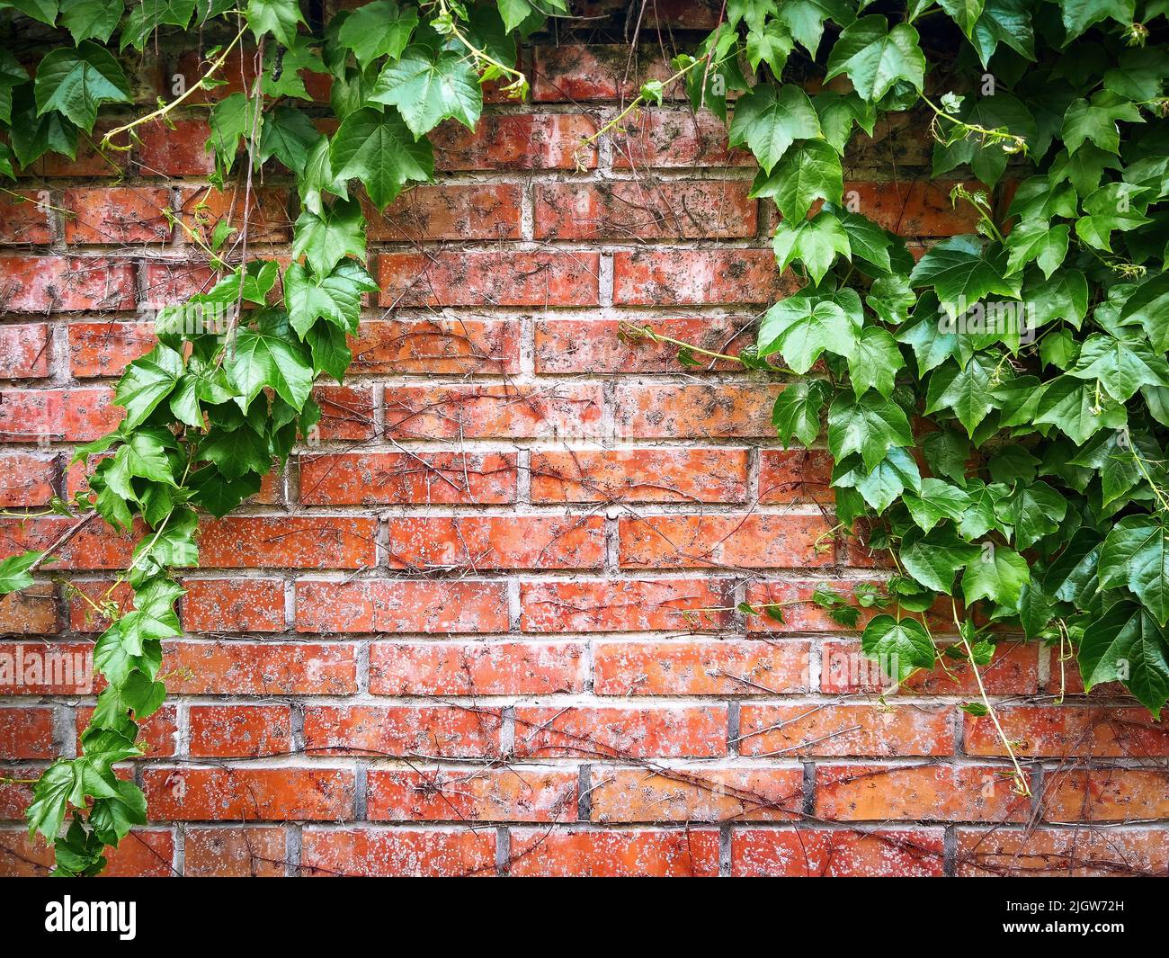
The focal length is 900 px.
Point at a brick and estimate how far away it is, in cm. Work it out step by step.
Pixel: (486, 279)
Opposite edges: (378, 275), (595, 279)
Span in the image = sqrt((595 - 378)^2 + (279 - 275)^2) = 217 px
True span ≈ 21.2 cm
Distance from the camera = focal length * true span / span in the image = 900 * 21.2 / 217 = 87.9 cm
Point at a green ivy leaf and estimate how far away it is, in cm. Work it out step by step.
Pixel: (431, 89)
Opposite edges: (378, 78), (482, 98)
Span in the image = sqrt((482 - 378)^2 + (98 - 78)^2) = 106 px
True span ≈ 9.2 cm
Distance from the camera = focal length * true span / span in the image = 900 * 9.2 / 106 = 78.1 cm
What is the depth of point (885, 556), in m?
0.89
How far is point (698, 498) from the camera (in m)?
0.89
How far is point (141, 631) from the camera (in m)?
0.78
